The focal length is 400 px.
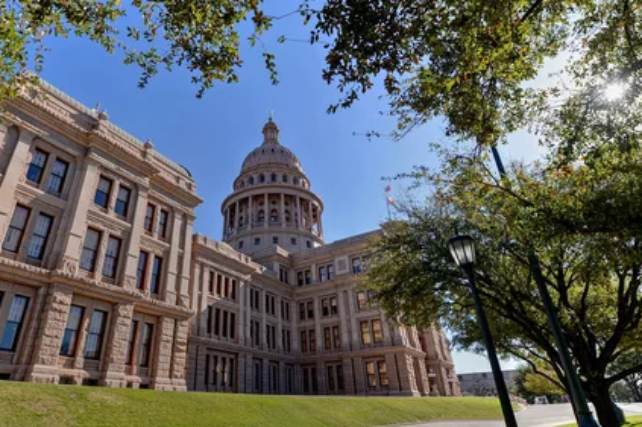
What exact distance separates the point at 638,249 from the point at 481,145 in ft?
12.5

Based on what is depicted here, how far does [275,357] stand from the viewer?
144 feet

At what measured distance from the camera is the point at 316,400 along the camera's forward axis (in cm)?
2674

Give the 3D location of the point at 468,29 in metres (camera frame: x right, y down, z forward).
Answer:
(2.40, -3.08, 6.95)

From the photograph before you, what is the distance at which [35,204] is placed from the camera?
19734mm

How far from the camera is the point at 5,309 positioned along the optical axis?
56.4ft

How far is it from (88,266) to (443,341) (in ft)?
158

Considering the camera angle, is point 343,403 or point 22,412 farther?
point 343,403

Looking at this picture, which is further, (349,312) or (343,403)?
(349,312)

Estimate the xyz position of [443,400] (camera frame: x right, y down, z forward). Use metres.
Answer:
(11.62, 18.12, 41.88)

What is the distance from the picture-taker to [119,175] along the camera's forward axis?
2448 centimetres

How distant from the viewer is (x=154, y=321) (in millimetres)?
24896

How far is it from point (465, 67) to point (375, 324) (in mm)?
41979

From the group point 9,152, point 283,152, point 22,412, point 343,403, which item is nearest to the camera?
point 22,412

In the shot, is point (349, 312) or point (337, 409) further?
point (349, 312)

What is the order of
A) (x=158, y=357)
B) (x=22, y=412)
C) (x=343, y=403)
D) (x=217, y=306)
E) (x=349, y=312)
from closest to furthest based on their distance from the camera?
(x=22, y=412) < (x=158, y=357) < (x=343, y=403) < (x=217, y=306) < (x=349, y=312)

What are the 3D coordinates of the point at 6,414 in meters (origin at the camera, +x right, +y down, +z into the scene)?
(-9.47, 6.04, 11.21)

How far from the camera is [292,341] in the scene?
4890cm

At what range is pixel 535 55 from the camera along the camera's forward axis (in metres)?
9.58

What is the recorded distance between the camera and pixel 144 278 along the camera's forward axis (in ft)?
82.0

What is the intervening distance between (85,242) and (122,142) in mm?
7255

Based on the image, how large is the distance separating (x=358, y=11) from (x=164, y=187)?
83.7ft

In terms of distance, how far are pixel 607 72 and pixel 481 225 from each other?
18.3 feet
